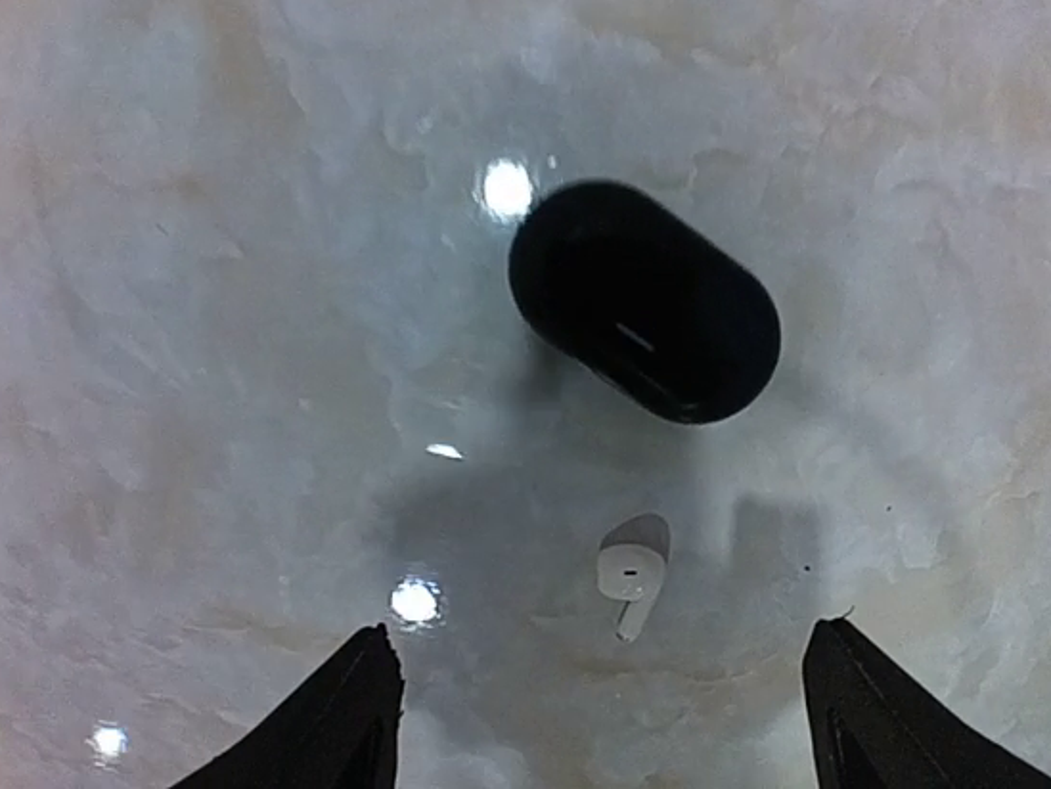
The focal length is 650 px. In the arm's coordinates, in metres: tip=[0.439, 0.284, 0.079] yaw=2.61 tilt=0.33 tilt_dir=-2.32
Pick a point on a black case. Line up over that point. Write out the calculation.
Black case: pixel (644, 326)
Spot straight below the gripper: (578, 499)
Error right in the picture ≈ 0.014 m
Error up in the picture ≈ 0.048 m
Picture right, in the arm's axes = (cos(yaw), sin(yaw)) = (cos(2.61), sin(2.61)) = (-0.862, 0.507)
Picture up, in the arm's axes = (-sin(yaw), cos(yaw)) = (-0.507, -0.862)
Move = error right × picture right + error up × picture up = 0.014 × (-0.862, 0.507) + 0.048 × (-0.507, -0.862) = (-0.036, -0.034) m
New position = tip + move = (0.439, 0.284) + (-0.036, -0.034) = (0.403, 0.250) m
Length of the move = √((-0.036)² + (-0.034)²) = 0.050 m
Lined up to begin with (within 0.02 m)? 0.050 ≥ 0.02, so no
